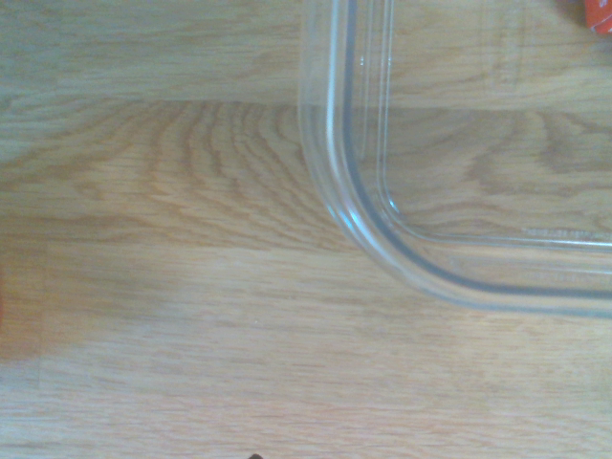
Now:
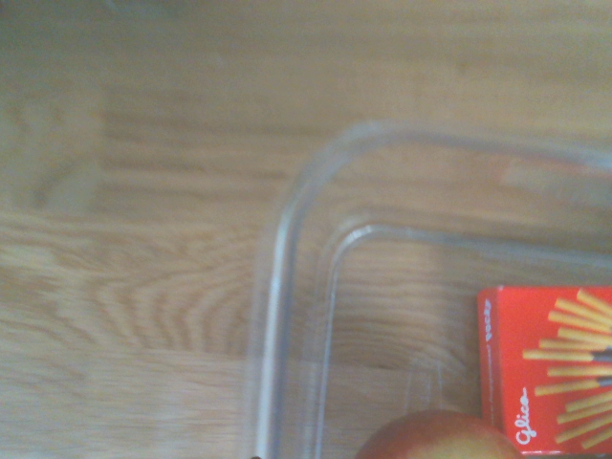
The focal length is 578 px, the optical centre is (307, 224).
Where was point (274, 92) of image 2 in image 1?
out of view
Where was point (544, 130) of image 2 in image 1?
out of view
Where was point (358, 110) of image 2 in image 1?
out of view
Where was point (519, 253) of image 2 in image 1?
out of view
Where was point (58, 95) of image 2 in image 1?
out of view
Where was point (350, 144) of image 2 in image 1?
out of view
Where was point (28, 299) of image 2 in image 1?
out of view
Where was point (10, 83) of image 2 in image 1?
out of view
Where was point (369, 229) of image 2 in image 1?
out of view
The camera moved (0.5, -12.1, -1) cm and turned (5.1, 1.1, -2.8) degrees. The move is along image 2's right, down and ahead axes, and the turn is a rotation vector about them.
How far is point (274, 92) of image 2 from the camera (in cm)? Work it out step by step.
Match in image 1: out of view, so can't triangulate
Depth: about 23.1 cm
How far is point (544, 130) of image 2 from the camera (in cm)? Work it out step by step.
Match in image 1: out of view, so can't triangulate
Depth: about 23.1 cm
